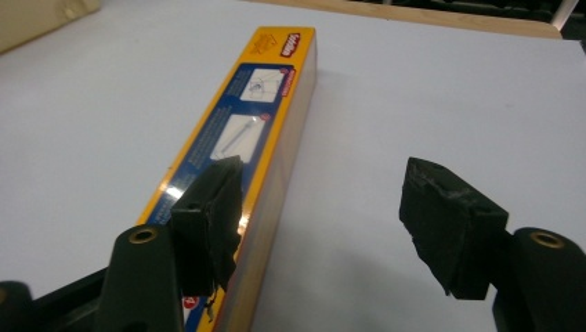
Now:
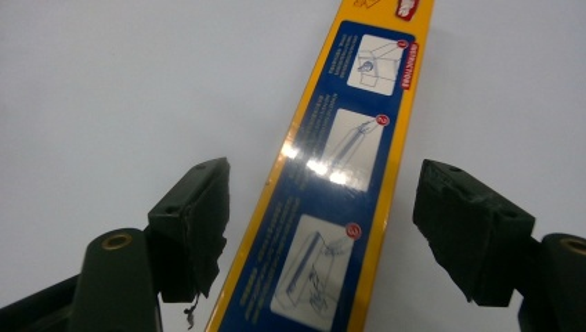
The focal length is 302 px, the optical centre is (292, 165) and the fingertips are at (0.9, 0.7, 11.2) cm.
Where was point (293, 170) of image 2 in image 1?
[192, 157]
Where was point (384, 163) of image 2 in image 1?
[264, 144]
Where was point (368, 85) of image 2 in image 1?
[256, 98]
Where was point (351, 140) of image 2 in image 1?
[240, 132]
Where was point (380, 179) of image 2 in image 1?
[260, 155]
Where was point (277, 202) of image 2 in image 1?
[176, 179]
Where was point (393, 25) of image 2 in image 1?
[277, 61]
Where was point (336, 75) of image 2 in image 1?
[232, 95]
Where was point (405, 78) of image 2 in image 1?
[284, 90]
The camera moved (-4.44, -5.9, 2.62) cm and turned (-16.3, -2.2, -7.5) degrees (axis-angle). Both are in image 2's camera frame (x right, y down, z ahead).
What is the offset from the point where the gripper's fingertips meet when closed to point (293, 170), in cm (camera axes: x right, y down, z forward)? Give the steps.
In image 1: (192, 157)
Lens distortion: small
Without the rotation = (192, 157) rotated by (16.3, 2.2, 7.5) degrees = (207, 56)
Shift in y = 56 - 170 = -114 px
Pixels from centre = 56 - 165 = -109 px
Depth = (focal length * move down - pixels from centre * move ahead) / shift = (302 * (-5.9) - (-109) * 2.62) / (-114) = (-1781.8 - (-285.58)) / (-114) = -1496.22 / (-114) = 13.1 cm
Right of the camera = (x - centre x) * depth / focal length = (293 - 292) * 13.1 / 302 = 0.0 cm
Down from the camera = (y - centre y) * depth / focal length = (170 - 165) * 13.1 / 302 = 0.2 cm
From the fingertips = (right, down, depth) - fingertips = (0.0, 0.2, 13.1) - (0.9, 0.7, 11.2) = (-0.9, -0.5, 1.9) cm
Would closing now pinch that exact spot? no
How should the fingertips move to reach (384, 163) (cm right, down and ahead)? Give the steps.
In image 1: (264, 144)
Lens distortion: small
Without the rotation = (264, 144) rotated by (16.3, 2.2, 7.5) degrees = (283, 51)
Shift in y = 51 - 163 = -112 px
Pixels from centre = 51 - 165 = -114 px
Depth = (focal length * move down - pixels from centre * move ahead) / shift = (302 * (-5.9) - (-114) * 2.62) / (-112) = (-1781.8 - (-298.68)) / (-112) = -1483.12 / (-112) = 13.2 cm
Right of the camera = (x - centre x) * depth / focal length = (384 - 292) * 13.2 / 302 = 4.0 cm
Down from the camera = (y - centre y) * depth / focal length = (163 - 165) * 13.2 / 302 = -0.1 cm
From the fingertips = (right, down, depth) - fingertips = (4.0, -0.1, 13.2) - (0.9, 0.7, 11.2) = (3.1, -0.8, 2.0) cm
Would closing now pinch that exact spot? no
